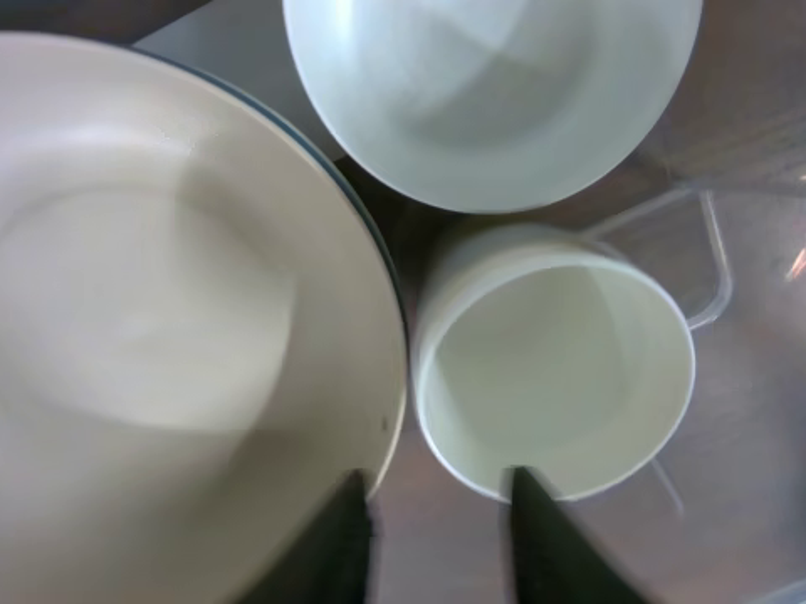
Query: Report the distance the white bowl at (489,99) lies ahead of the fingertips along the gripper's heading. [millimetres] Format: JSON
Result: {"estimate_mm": 152}
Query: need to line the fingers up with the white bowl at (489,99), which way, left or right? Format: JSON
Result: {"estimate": "right"}
